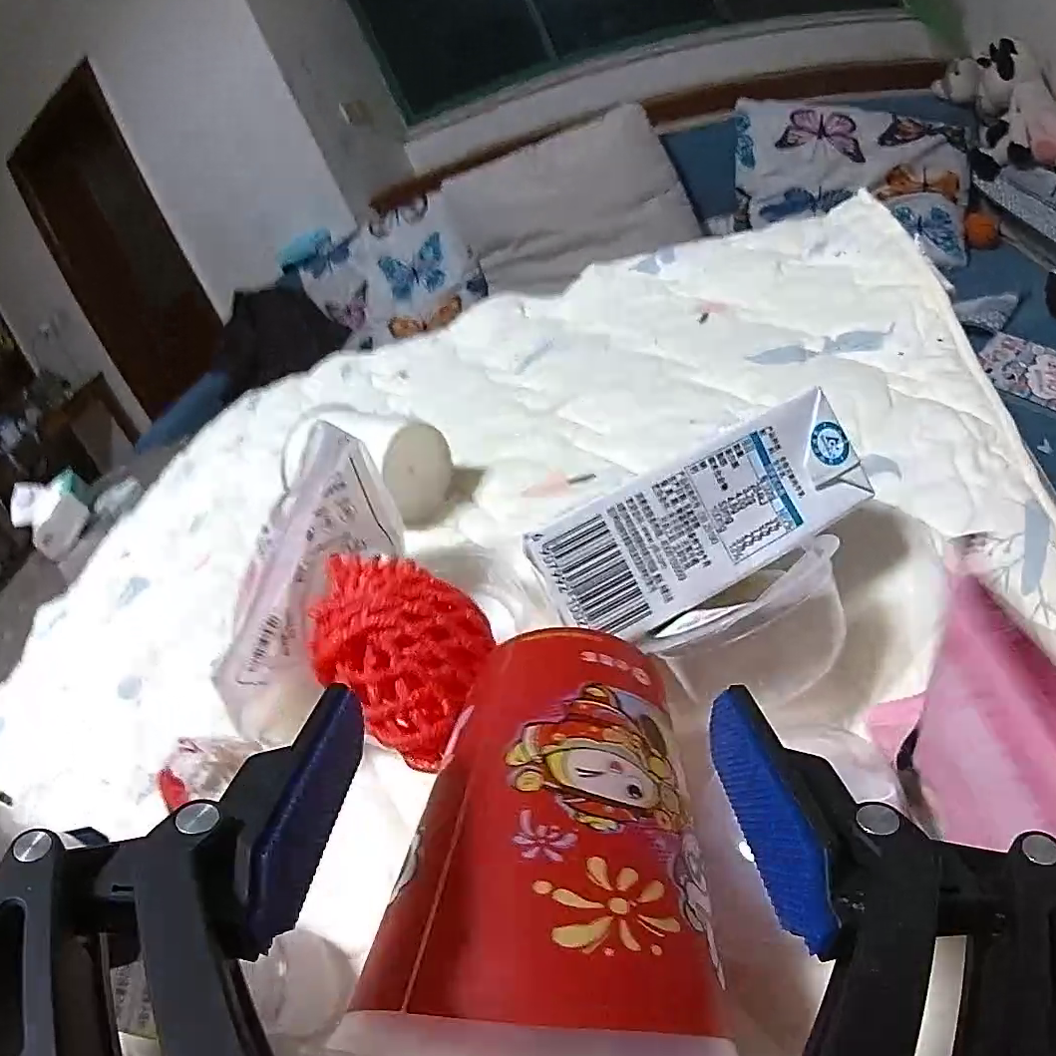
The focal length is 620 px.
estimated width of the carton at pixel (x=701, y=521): 40 millimeters.
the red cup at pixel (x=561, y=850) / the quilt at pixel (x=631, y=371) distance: 341 millimeters.
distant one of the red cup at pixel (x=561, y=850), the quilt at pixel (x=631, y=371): The quilt.
